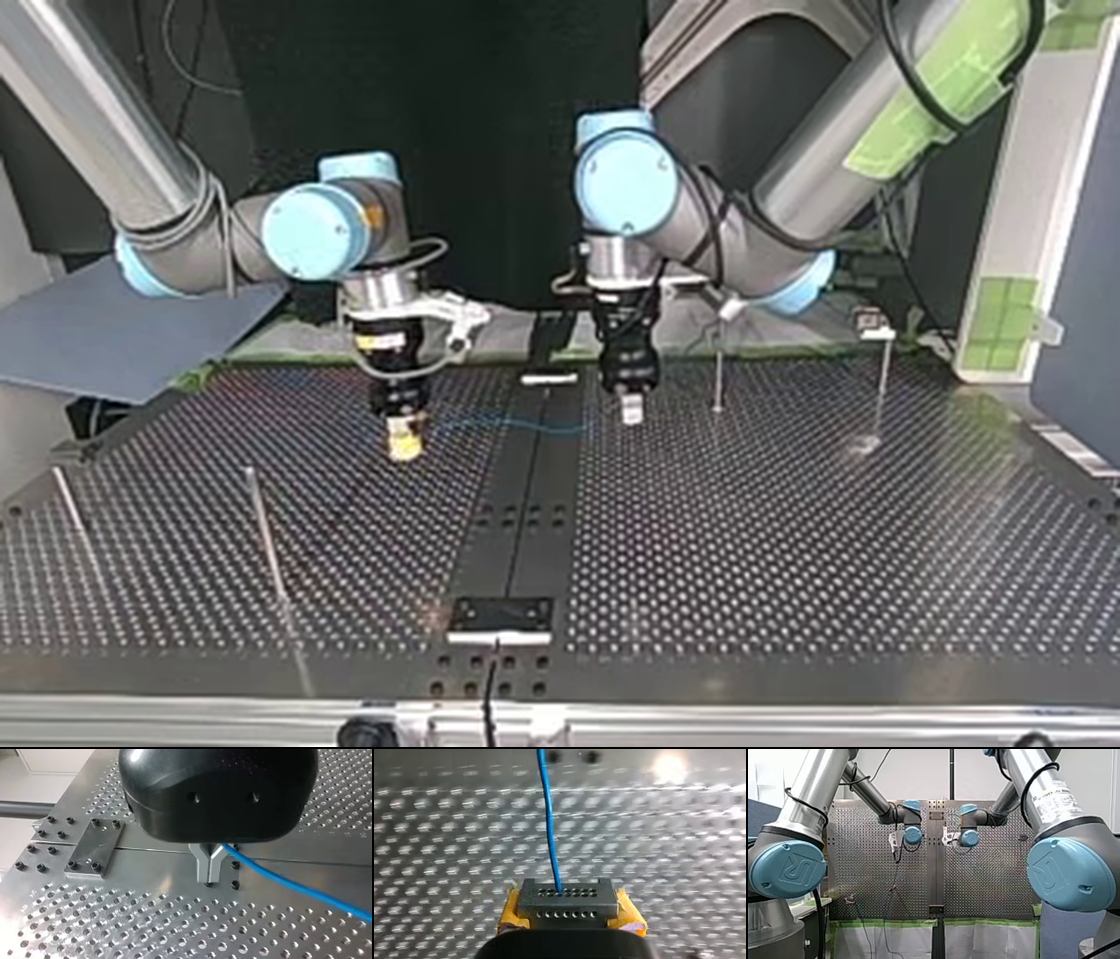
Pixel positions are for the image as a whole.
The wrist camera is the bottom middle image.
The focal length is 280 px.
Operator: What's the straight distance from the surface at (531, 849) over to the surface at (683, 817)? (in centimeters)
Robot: Roughly 13.4 cm.
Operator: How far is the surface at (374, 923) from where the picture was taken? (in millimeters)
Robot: Roughly 275 mm.
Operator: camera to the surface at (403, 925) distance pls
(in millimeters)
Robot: Roughly 275 mm.
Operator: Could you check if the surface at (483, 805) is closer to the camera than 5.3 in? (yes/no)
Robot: No.
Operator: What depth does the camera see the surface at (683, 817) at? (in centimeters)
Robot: Roughly 24.0 cm.
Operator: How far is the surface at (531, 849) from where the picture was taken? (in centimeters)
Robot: Roughly 25.0 cm.
